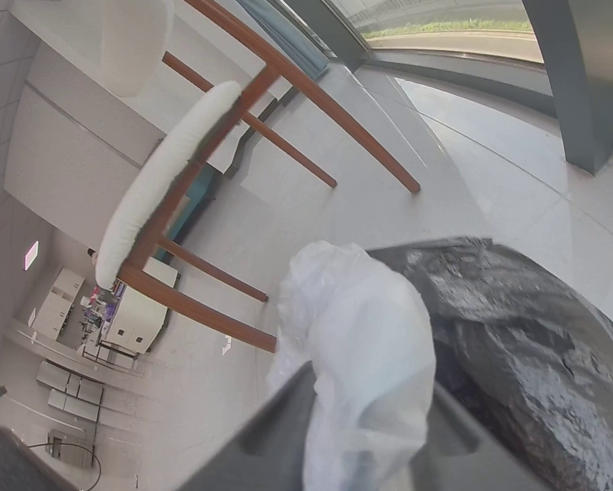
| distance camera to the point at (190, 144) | 0.314 m |
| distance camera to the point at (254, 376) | 0.694 m |
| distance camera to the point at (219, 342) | 0.966 m |
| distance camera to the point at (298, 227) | 0.889 m |
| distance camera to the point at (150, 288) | 0.344 m |
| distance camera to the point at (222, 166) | 2.325 m |
